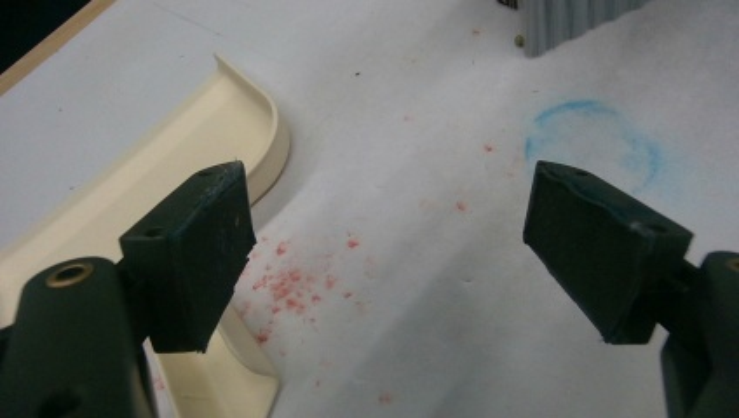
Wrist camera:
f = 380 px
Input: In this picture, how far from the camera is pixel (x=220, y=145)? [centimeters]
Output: 20.2 centimetres
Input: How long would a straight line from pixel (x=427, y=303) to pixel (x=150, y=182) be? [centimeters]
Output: 16.4 centimetres
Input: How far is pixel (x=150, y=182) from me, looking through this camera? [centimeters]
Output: 20.6 centimetres
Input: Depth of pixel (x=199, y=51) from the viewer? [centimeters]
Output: 25.7 centimetres
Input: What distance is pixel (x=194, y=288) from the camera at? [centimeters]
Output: 7.4 centimetres
